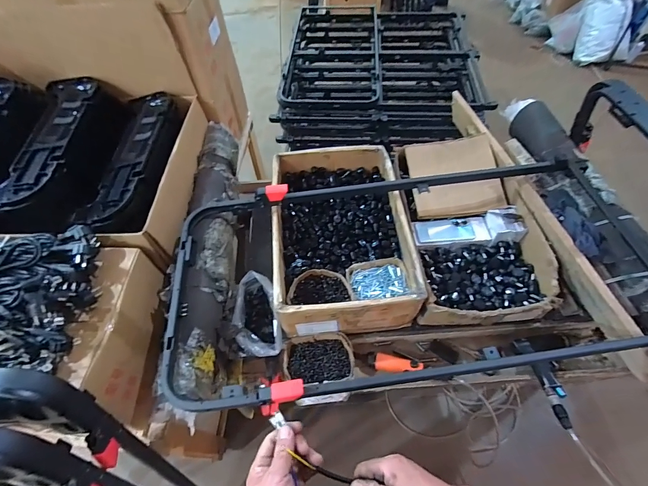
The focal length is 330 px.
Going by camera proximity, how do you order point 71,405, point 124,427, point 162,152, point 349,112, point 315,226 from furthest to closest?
point 349,112
point 315,226
point 162,152
point 124,427
point 71,405

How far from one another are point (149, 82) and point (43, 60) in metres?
0.28

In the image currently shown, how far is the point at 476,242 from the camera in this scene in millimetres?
962

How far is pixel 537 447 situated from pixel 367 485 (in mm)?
1388

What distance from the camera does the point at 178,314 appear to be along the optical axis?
694mm

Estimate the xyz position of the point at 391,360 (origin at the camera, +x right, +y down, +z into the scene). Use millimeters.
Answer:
(169, 296, 832)

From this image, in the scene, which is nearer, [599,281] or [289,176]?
[599,281]

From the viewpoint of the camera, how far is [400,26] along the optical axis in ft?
7.67

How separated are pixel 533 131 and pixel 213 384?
1.22 metres

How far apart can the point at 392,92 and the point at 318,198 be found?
178.6 centimetres

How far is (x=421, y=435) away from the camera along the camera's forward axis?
128.4 centimetres

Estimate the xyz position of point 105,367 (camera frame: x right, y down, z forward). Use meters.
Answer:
(-0.420, 0.240, 0.634)

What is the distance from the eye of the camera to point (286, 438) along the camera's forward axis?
0.47 m

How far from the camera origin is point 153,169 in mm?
836

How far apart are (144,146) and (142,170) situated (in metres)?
0.11

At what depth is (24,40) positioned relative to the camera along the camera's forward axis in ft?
2.96

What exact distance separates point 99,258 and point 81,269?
0.07 meters

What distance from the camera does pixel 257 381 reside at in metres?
0.84

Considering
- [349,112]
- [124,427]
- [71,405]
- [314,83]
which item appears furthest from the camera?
[314,83]

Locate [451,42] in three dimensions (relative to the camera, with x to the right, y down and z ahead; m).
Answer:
(0.853, -1.346, 2.215)

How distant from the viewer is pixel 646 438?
119.2cm

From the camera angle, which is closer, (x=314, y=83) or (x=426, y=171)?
(x=426, y=171)

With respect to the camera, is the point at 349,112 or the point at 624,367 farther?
the point at 349,112
